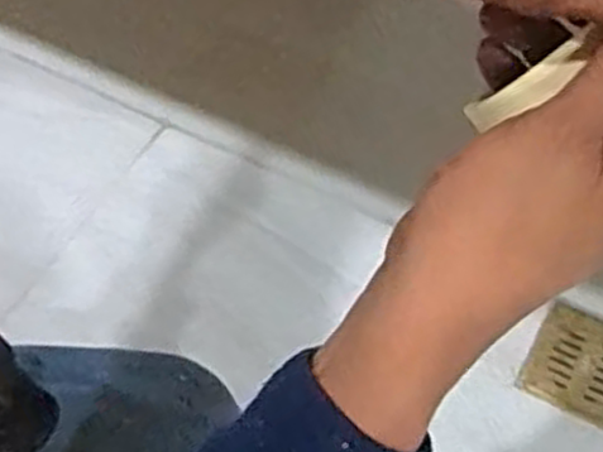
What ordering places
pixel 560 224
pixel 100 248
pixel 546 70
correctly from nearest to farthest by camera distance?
pixel 560 224, pixel 546 70, pixel 100 248

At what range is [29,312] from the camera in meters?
0.898

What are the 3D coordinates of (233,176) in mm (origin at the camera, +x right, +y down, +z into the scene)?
(-72, -53, 979)

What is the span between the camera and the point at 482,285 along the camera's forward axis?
0.279 metres

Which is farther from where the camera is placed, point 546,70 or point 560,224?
point 546,70

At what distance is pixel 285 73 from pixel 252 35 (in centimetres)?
7.6

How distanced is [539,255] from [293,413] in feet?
0.364

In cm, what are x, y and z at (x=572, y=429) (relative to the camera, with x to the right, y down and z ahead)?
(24.1, 18.2, 80.3)

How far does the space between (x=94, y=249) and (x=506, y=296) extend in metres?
0.719

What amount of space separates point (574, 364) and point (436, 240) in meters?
0.608

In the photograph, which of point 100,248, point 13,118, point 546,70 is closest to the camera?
point 546,70

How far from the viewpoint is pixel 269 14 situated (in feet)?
3.684

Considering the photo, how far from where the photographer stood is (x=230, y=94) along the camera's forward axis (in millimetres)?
1113

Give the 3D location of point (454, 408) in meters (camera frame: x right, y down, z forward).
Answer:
(0.138, 0.165, 0.817)

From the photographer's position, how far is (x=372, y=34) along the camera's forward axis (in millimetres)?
1048

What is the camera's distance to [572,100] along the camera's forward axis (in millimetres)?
276

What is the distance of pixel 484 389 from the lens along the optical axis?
831 mm

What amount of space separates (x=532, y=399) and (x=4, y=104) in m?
0.658

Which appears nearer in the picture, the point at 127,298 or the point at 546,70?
the point at 546,70

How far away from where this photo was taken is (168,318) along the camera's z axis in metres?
0.871

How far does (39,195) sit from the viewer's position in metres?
0.983

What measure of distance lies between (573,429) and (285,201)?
1.184 feet

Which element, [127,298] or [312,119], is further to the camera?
[312,119]
